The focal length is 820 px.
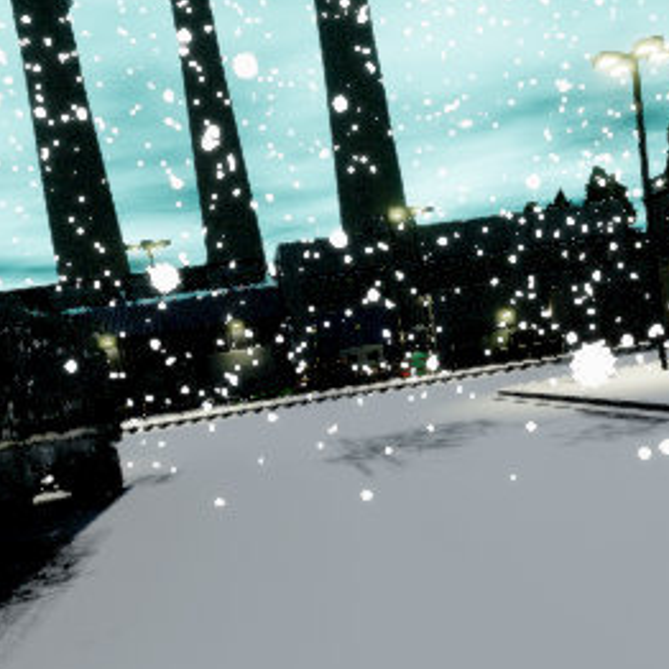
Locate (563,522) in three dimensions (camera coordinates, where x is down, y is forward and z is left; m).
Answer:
(2.30, 9.48, -2.78)

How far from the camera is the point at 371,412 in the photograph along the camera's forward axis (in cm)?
3185

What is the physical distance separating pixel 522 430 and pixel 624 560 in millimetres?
11487

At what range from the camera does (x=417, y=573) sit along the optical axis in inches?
329

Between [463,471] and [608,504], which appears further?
[463,471]

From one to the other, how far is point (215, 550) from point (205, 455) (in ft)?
46.1

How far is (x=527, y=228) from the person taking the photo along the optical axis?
59752 millimetres

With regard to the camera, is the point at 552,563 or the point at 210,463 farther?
the point at 210,463

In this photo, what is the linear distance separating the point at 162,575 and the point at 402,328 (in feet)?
156

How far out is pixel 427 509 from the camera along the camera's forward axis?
11.6 meters

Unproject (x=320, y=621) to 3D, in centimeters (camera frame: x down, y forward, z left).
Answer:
(268, 726, 13)

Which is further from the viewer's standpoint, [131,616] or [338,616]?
[131,616]

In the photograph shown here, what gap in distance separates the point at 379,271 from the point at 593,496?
48407mm

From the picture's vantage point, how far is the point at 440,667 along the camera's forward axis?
571 centimetres

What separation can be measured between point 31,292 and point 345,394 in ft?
105

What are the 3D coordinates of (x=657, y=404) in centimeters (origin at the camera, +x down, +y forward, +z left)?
(162, 1771, -723)

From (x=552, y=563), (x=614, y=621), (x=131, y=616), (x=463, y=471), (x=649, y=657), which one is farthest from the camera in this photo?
(x=463, y=471)

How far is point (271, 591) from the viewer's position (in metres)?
8.61

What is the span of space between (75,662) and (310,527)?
15.9ft

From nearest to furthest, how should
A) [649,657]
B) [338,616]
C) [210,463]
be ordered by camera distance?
[649,657] < [338,616] < [210,463]

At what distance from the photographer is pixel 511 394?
2785 centimetres

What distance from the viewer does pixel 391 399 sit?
123ft

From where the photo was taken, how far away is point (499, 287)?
51.1m
